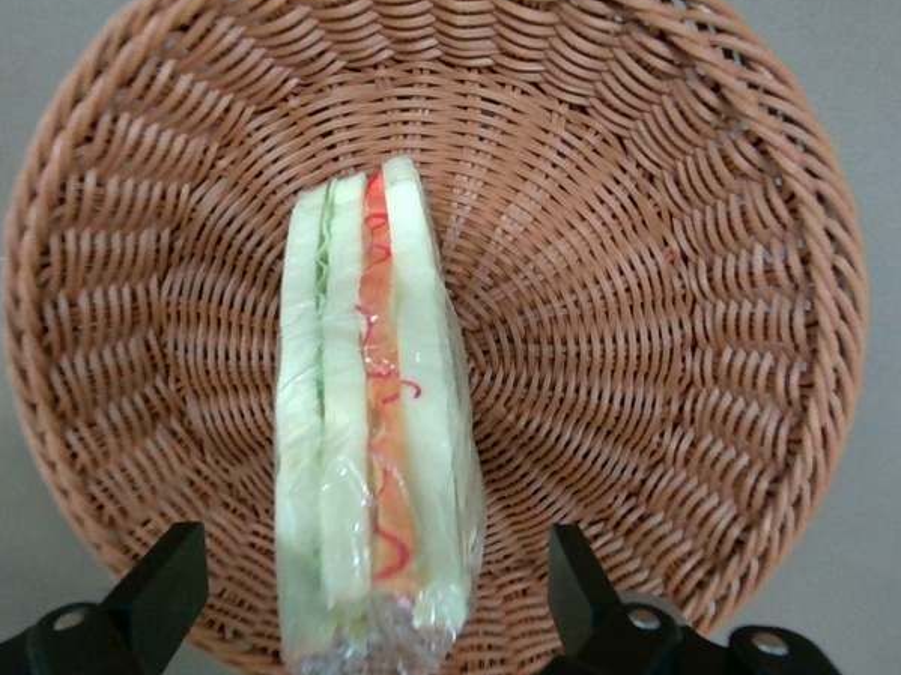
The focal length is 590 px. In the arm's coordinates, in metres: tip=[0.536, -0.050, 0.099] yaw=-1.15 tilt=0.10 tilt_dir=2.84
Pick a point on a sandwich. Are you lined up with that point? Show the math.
Sandwich: pixel (373, 429)
Spot straight below the gripper: (381, 532)
Gap right in the picture ~ -0.001 m
Gap up in the picture ~ 0.032 m
Picture right, in the arm's axes = (cos(yaw), sin(yaw)) = (cos(-1.15), sin(-1.15)) = (0.408, -0.913)
Picture up, in the arm's axes = (-sin(yaw), cos(yaw)) = (0.913, 0.408)
Move = gap right * picture right + gap up * picture up = -0.001 * (0.408, -0.913) + 0.032 * (0.913, 0.408) = (0.029, 0.014) m
Target = tip + move = (0.536, -0.050) + (0.029, 0.014) = (0.565, -0.036) m
Length of the move = sqrt(0.029**2 + 0.014**2) = 0.032 m
Lined up (within 0.02 m)? 0.032 >= 0.02, so no
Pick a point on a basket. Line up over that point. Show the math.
Basket: pixel (662, 278)
Spot straight below the gripper: (381, 532)
Gap right in the picture ~ 0.099 m
Gap up in the picture ~ 0.061 m
Picture right, in the arm's axes = (cos(yaw), sin(yaw)) = (cos(-1.15), sin(-1.15)) = (0.408, -0.913)
Picture up, in the arm's axes = (-sin(yaw), cos(yaw)) = (0.913, 0.408)
Move = gap right * picture right + gap up * picture up = 0.099 * (0.408, -0.913) + 0.061 * (0.913, 0.408) = (0.096, -0.065) m
Target = tip + move = (0.536, -0.050) + (0.096, -0.065) = (0.632, -0.115) m
Length of the move = sqrt(0.096**2 + (-0.065)**2) = 0.116 m
Already lined up (within 0.02 m)? 0.116 >= 0.02, so no
